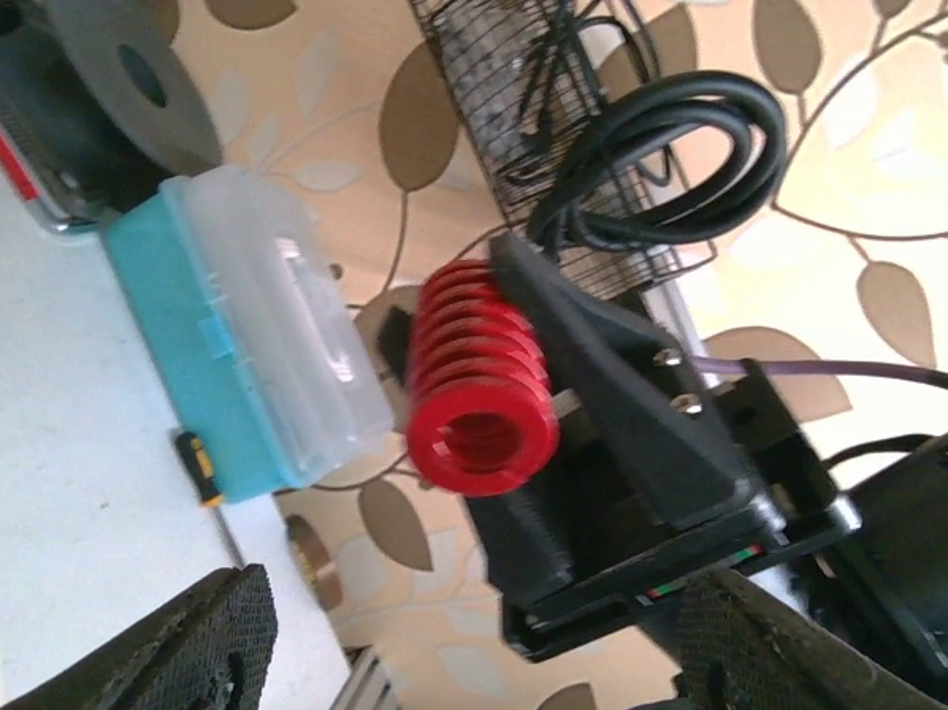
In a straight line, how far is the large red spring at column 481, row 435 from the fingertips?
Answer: Roughly 3.8 centimeters.
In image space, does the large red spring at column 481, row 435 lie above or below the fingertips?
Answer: Above.
